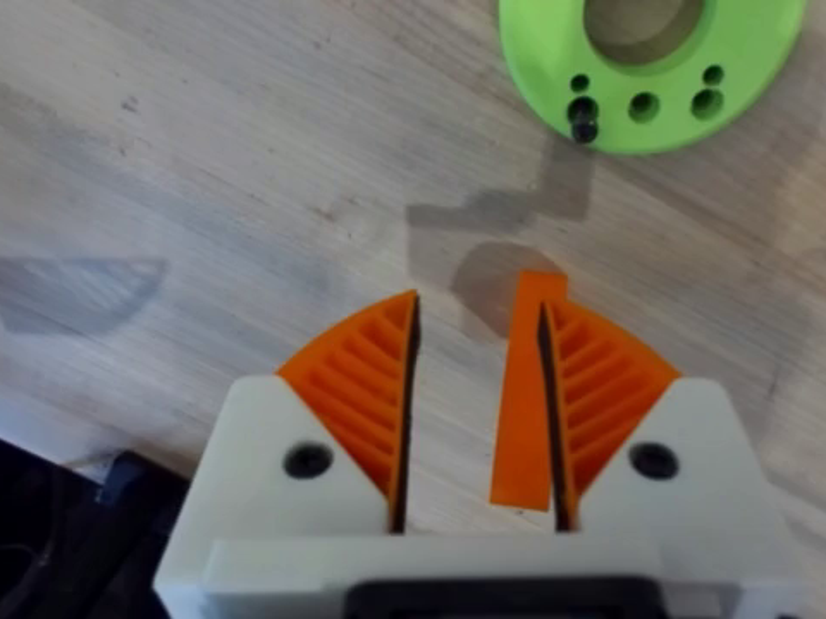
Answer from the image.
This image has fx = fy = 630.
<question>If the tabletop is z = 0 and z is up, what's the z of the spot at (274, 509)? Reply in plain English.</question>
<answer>It's 16.5 centimetres up.</answer>
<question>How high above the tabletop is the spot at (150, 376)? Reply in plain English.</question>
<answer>It's 0.0 centimetres up.</answer>
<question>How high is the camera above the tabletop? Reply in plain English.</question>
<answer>The camera is at 23.3 centimetres.</answer>
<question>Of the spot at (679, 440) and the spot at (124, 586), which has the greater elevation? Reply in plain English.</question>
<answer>It's the spot at (679, 440).</answer>
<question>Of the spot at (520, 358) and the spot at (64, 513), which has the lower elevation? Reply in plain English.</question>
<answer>It's the spot at (64, 513).</answer>
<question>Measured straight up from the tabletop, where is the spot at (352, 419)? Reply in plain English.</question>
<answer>Its height is 13.8 centimetres.</answer>
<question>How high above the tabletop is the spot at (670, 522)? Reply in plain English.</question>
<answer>It's 16.0 centimetres up.</answer>
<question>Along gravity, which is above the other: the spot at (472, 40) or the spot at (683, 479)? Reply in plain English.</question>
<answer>It's the spot at (683, 479).</answer>
